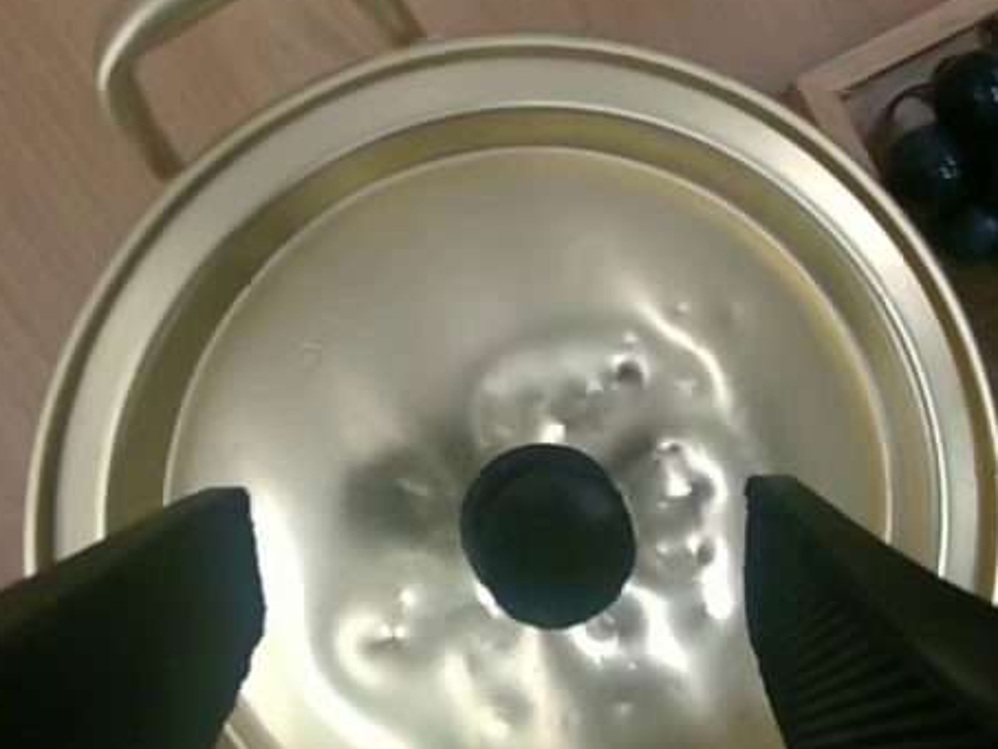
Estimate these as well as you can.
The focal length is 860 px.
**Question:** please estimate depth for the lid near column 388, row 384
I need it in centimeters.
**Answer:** 15

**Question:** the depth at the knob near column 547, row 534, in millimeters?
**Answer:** 125

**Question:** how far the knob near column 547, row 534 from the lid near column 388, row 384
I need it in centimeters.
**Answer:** 4

